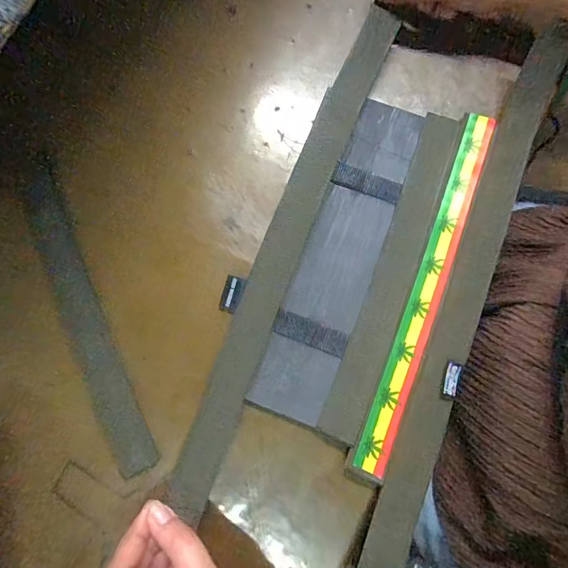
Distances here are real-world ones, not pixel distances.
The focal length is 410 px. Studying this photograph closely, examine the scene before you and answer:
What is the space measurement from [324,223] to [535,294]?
173 millimetres

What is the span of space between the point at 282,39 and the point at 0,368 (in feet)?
1.08

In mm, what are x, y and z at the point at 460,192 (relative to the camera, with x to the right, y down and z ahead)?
(132, -69, 303)

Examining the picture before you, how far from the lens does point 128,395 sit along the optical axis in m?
0.29

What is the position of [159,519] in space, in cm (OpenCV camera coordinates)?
(-7.6, 14.2, 26.1)

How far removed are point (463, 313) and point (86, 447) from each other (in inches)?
13.10

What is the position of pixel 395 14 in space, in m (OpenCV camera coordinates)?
(0.089, -0.217, 0.314)

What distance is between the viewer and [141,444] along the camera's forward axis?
29.1 centimetres

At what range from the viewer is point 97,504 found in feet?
0.94

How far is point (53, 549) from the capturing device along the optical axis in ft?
0.91

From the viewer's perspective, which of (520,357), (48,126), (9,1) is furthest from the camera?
(520,357)

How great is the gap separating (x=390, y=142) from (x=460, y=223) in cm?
8.1

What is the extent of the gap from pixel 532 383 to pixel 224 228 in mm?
248

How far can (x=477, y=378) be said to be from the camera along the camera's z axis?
1.093ft

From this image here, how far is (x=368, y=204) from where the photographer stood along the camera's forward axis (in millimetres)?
304

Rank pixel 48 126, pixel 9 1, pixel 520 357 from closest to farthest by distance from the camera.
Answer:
1. pixel 9 1
2. pixel 48 126
3. pixel 520 357

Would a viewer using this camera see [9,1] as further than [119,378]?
No

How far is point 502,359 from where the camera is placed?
31.5 cm

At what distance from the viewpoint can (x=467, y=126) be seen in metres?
0.31

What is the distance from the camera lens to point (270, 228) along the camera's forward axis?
30.5 cm

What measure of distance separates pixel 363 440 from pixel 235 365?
0.324 feet

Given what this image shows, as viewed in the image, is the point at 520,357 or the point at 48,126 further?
the point at 520,357
